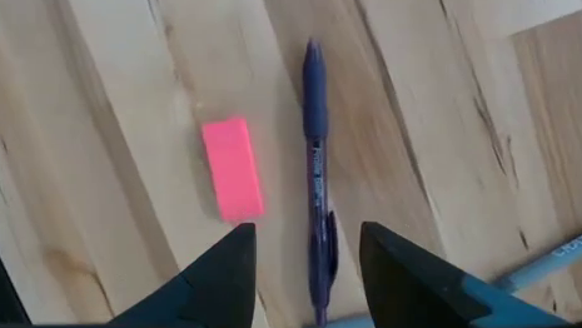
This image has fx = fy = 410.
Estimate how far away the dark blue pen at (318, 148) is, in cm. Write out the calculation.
Actual span ≈ 14.0 cm
Opposite edges: (315, 41), (325, 323)
Span in the image = sqrt((325 - 315)^2 + (323 - 41)^2) = 282 px
Distance from the camera = focal length * actual span / span in the image = 410 * 14.0 / 282 = 20.4 cm
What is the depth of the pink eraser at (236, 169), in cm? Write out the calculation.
Actual span ≈ 2.1 cm
Opposite edges: (212, 175), (255, 165)
Span in the image = sqrt((255 - 212)^2 + (175 - 165)^2) = 44 px
Distance from the camera = focal length * actual span / span in the image = 410 * 2.1 / 44 = 19.6 cm
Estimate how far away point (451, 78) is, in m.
0.19
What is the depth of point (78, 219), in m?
0.21
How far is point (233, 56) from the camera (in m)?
0.19
